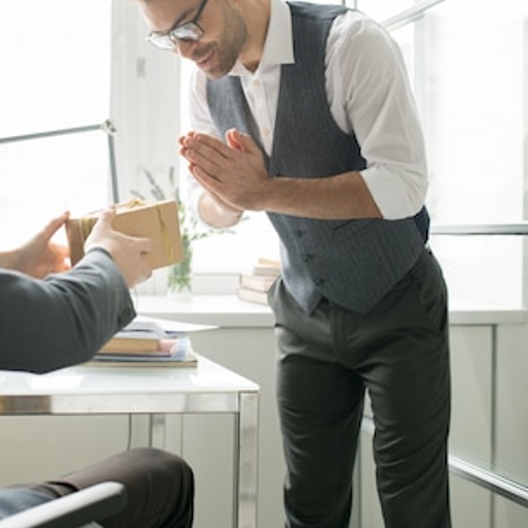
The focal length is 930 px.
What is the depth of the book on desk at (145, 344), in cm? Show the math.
Opposite edges: (94, 360), (211, 327)
True size ≈ 23.5 cm
Size in pixels = √((211 − 94)² + (360 − 327)²) = 122 px
Depth = focal length × true size / size in pixels = 930 × 23.5 / 122 = 179.1 cm
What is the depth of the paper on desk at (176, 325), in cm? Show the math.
Opposite edges: (126, 326), (218, 328)
True size ≈ 19.0 cm
Size in pixels = √((218 − 126)² + (328 − 326)²) = 92 px
Depth = focal length × true size / size in pixels = 930 × 19.0 / 92 = 192.1 cm
